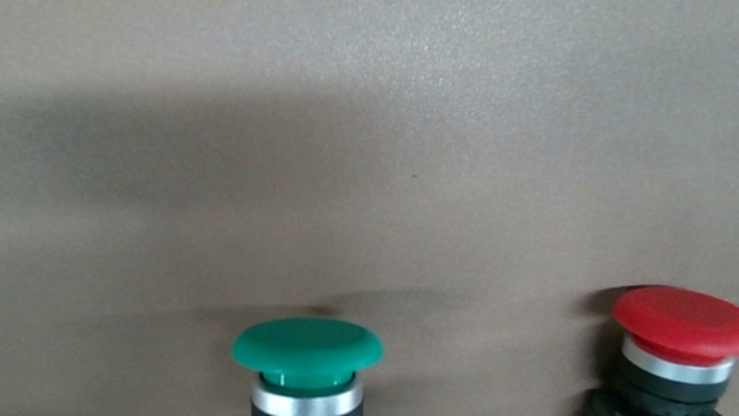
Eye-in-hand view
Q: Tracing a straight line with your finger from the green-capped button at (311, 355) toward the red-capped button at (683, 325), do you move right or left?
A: right
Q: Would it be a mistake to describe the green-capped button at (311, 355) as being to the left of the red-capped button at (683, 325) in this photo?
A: no
